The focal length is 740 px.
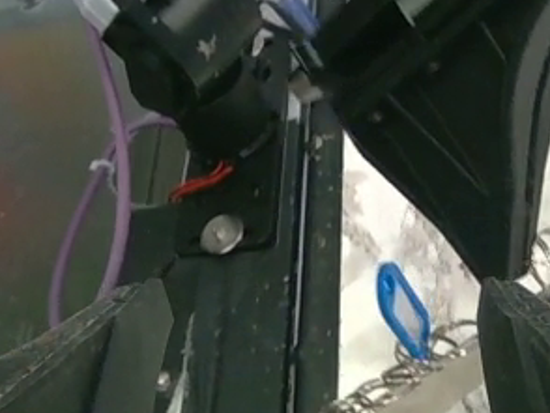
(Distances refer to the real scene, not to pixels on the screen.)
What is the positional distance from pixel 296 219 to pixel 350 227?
1.60 inches

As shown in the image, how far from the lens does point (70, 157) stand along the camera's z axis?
600 mm

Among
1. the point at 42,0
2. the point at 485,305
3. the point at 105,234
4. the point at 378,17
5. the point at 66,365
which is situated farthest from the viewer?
the point at 42,0

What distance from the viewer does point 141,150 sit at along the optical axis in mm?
577

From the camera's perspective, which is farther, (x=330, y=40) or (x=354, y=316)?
(x=354, y=316)

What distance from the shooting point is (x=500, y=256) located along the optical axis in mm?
240

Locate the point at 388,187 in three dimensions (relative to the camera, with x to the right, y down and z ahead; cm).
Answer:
(7.3, -1.2, 46.7)

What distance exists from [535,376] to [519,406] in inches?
0.48

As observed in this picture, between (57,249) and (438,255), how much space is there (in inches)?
10.95

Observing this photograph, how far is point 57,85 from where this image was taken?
669 millimetres

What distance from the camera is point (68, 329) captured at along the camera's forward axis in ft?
0.383

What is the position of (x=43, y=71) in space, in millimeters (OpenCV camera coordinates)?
(-209, -123, 689)

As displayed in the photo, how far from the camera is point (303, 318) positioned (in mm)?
438

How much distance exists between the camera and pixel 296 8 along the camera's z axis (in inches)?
23.02

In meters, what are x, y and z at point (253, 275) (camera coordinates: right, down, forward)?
(-0.013, 0.044, 0.467)

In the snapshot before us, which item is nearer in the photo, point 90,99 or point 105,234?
point 105,234

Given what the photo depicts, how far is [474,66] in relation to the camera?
0.697 ft

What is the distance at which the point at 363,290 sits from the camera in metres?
0.430

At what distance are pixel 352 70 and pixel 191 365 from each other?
0.260 meters

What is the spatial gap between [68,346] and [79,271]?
426mm

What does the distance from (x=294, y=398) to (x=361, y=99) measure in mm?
224

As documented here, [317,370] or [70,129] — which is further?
[70,129]

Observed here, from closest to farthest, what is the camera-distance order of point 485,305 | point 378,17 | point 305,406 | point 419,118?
point 485,305 → point 378,17 → point 419,118 → point 305,406
